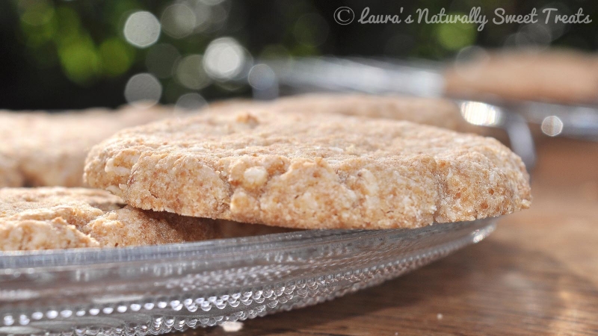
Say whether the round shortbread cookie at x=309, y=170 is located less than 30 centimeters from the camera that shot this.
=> Yep
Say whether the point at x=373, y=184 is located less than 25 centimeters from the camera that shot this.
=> Yep
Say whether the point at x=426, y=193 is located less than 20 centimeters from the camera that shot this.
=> Yep
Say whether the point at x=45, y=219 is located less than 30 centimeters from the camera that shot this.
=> Yep
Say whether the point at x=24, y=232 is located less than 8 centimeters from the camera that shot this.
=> Nope
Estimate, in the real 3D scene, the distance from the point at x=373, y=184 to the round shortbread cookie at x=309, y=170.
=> Approximately 10 millimeters
